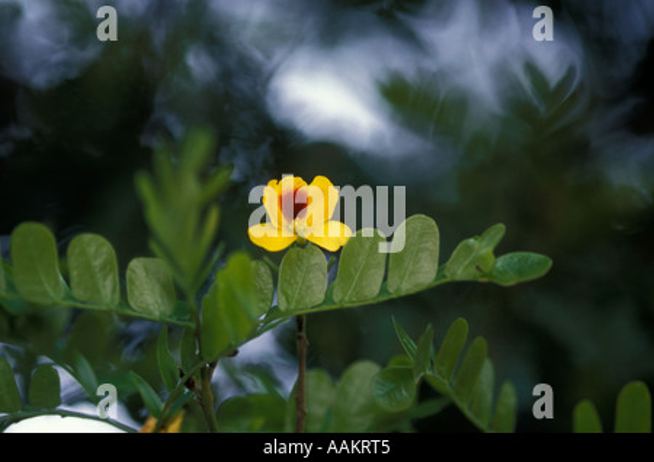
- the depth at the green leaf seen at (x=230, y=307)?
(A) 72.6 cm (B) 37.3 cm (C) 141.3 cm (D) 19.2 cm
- (D) 19.2 cm
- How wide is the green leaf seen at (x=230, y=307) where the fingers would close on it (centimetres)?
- 1.1 cm
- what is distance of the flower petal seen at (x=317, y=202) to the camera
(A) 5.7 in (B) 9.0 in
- (B) 9.0 in
